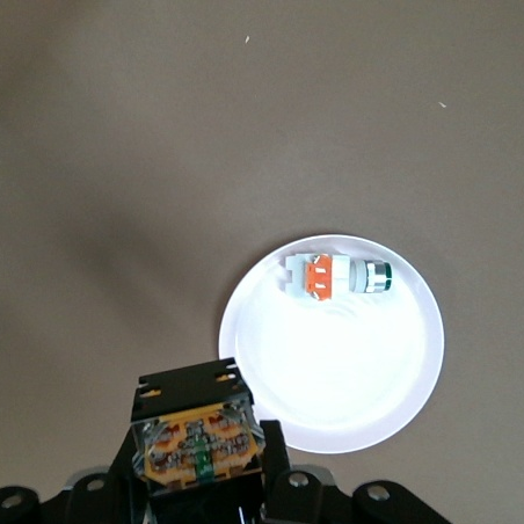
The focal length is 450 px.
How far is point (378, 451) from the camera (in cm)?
39.6
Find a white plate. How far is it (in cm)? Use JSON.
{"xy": [344, 370], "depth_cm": 38.5}
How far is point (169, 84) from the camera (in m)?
0.366
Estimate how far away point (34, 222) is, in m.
0.380
